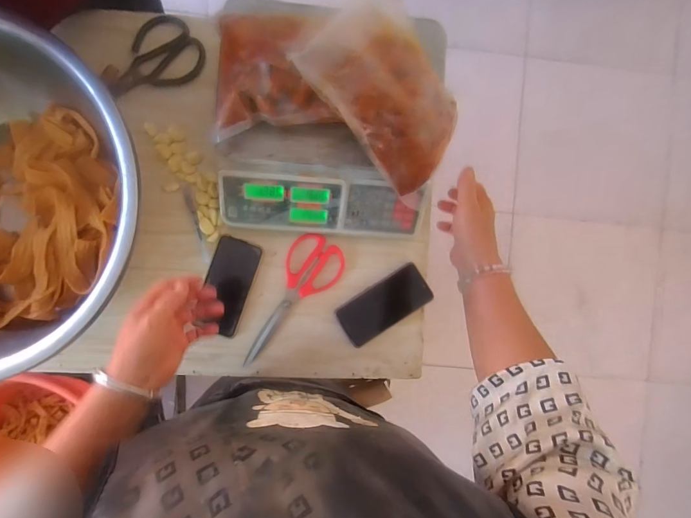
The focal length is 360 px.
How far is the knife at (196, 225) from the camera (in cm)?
60.4
